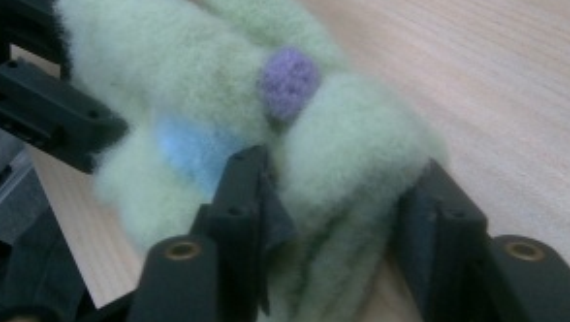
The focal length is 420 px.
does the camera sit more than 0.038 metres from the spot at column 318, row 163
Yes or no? Yes
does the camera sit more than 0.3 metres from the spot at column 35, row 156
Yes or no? No
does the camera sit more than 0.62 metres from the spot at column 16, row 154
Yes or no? Yes
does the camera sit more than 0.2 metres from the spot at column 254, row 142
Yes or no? No
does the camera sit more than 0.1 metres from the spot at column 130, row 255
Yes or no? Yes
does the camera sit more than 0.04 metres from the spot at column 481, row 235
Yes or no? Yes
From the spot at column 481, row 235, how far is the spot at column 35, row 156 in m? 0.193
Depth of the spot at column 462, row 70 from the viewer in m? 0.123
